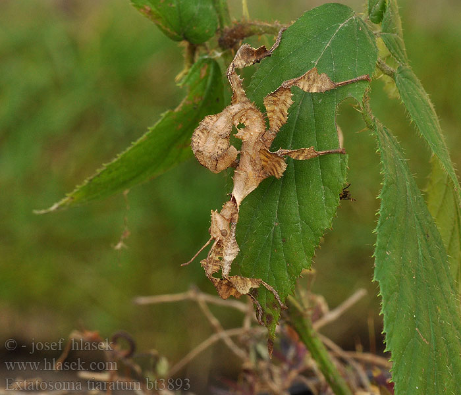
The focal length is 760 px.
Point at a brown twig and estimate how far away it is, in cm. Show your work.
Pixel: (189, 297)
Edges: (134, 298), (245, 305)
Size in pixels = sqrt((245 - 134)**2 + (305 - 298)**2) = 111 px
Physical size ~ 5.1 cm
Distance from the camera = focal length * physical size / size in pixels = 760 * 5.1 / 111 = 34.9 cm
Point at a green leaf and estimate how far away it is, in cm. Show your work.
Pixel: (157, 140)
Edges: (39, 212), (221, 79)
Size in pixels = sqrt((221 - 39)**2 + (212 - 79)**2) = 225 px
Physical size ~ 7.8 cm
Distance from the camera = focal length * physical size / size in pixels = 760 * 7.8 / 225 = 26.3 cm
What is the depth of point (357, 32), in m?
0.228
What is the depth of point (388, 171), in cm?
21.2
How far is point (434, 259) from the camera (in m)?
0.223
